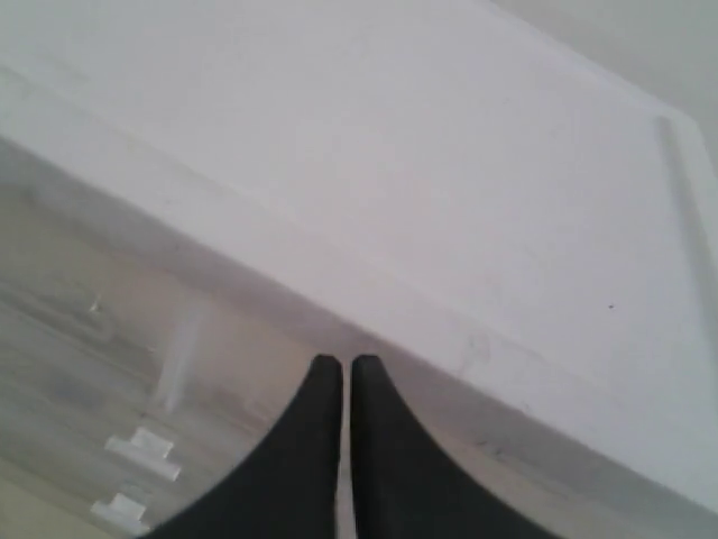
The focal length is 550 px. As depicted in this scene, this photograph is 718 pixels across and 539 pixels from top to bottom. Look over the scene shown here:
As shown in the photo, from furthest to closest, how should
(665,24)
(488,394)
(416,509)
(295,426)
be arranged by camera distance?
(665,24), (488,394), (295,426), (416,509)

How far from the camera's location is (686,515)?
0.135m

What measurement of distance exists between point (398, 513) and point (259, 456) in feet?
0.076

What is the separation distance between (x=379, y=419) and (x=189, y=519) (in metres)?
0.035

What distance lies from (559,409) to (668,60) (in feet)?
1.265

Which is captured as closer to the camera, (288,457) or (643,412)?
(288,457)

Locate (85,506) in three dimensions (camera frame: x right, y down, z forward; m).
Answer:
(-0.140, 0.134, 0.288)

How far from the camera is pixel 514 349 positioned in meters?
0.141

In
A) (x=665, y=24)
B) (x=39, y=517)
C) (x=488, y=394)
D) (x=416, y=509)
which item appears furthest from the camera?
(x=665, y=24)

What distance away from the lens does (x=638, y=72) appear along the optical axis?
435mm

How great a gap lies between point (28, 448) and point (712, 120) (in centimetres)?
51.3

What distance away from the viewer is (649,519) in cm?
13.9

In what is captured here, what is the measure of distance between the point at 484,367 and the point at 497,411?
11mm

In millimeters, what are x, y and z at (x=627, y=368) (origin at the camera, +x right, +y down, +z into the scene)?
(75, 34, 155)

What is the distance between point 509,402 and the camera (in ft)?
0.426

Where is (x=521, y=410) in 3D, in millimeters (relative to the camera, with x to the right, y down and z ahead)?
(38, 38, 129)

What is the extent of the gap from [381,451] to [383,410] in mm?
12

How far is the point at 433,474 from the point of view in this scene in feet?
0.243

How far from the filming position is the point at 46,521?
0.901 ft

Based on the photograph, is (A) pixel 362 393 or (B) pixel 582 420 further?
(B) pixel 582 420

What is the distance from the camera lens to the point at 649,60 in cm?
42.6

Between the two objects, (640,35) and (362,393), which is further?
(640,35)

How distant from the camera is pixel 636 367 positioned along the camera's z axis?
0.512 feet
